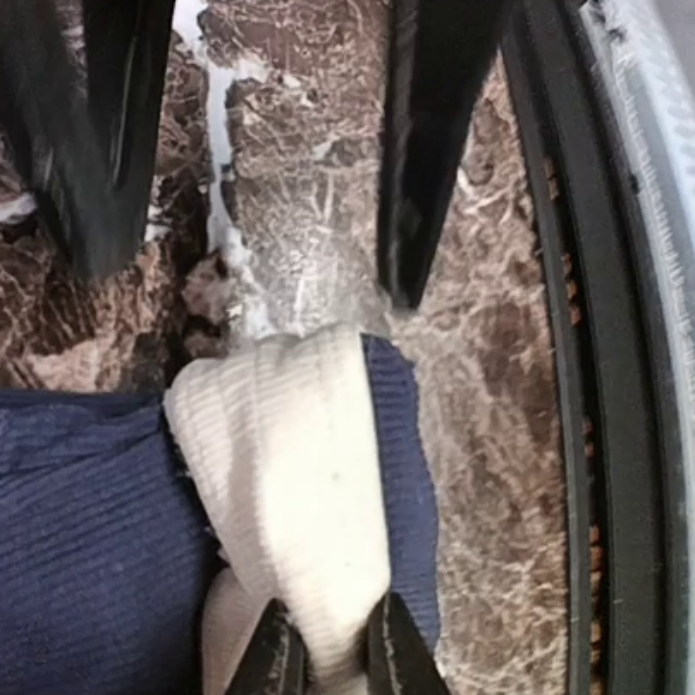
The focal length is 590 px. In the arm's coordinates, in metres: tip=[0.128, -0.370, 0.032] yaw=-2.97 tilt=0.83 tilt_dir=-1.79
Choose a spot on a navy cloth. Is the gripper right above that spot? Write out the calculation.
Navy cloth: at (2, 553)
Spot straight below the gripper: (336, 620)
Gap right in the image ≈ -0.056 m
Gap up in the image ≈ 0.011 m
Image right, in the arm's axes = (cos(yaw), sin(yaw)) = (cos(-2.97), sin(-2.97)) = (-0.985, -0.171)
Image up, in the arm's axes = (-sin(yaw), cos(yaw)) = (0.171, -0.985)
Move = gap right · image right + gap up · image up = -0.056 · (-0.985, -0.171) + 0.011 · (0.171, -0.985) = (0.057, -0.001) m
Target = tip + move = (0.128, -0.370) + (0.057, -0.001) = (0.185, -0.371) m
Distance to move = √(0.057² + (-0.001)²) = 0.057 m
Lined up (within 0.02 m)? 0.057 ≥ 0.02, so no
